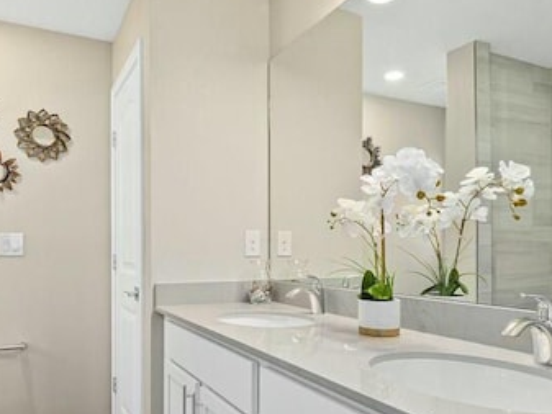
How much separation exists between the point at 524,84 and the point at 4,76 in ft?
8.39

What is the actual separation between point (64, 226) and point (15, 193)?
314 millimetres

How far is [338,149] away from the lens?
77.1 inches

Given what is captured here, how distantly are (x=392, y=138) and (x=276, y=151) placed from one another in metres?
0.69

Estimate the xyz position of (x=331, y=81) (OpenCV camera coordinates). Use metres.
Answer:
(0.23, -0.53, 2.00)

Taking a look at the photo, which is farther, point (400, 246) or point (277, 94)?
point (277, 94)

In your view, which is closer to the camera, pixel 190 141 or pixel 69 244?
pixel 190 141

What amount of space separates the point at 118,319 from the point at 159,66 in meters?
1.42

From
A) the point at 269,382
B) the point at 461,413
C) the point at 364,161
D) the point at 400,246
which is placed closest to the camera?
the point at 461,413

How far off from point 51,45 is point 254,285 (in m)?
1.89

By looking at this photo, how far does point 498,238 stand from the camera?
1225 mm

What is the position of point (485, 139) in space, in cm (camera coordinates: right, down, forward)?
(57, -18, 128)

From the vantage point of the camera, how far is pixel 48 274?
252cm

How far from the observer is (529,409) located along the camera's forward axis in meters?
0.92

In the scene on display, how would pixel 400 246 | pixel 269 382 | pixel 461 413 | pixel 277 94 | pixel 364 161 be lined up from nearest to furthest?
1. pixel 461 413
2. pixel 269 382
3. pixel 400 246
4. pixel 364 161
5. pixel 277 94

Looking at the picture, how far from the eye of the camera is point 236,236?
2.11 meters

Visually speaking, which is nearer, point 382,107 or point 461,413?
point 461,413

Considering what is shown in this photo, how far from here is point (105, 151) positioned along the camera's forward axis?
2.75m

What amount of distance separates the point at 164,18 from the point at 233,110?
49 cm

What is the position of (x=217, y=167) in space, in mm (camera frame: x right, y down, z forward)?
(-280, -175, 2096)

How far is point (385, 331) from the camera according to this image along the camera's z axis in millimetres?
1270

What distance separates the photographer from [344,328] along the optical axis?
1457mm

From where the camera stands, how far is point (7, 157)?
246 cm
